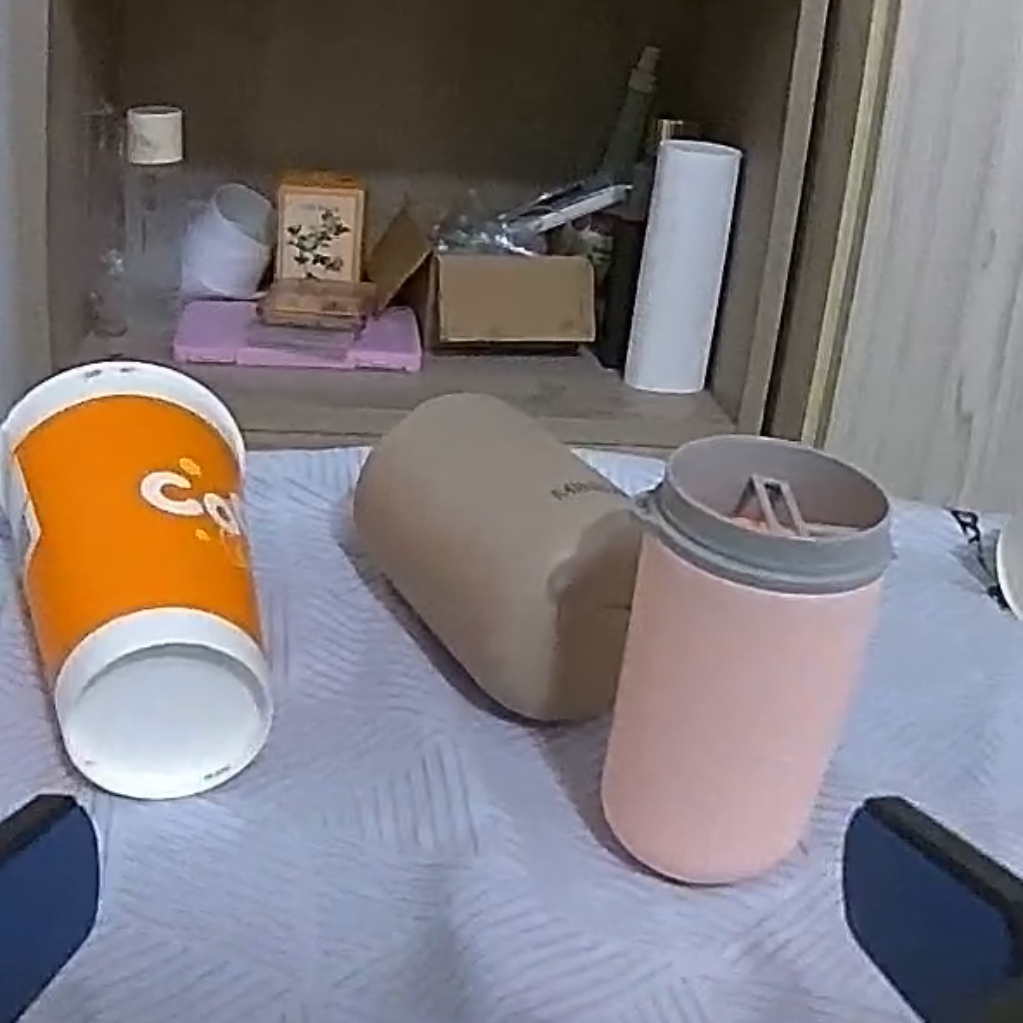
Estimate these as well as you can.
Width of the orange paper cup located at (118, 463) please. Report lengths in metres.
0.067 m.
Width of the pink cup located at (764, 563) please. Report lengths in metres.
0.060 m.
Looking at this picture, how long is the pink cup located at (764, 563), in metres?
0.120 m.
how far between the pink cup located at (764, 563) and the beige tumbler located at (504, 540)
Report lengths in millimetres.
108 mm.
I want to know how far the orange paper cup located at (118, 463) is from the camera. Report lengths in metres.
0.387 m.
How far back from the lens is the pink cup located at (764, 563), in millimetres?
293 mm.
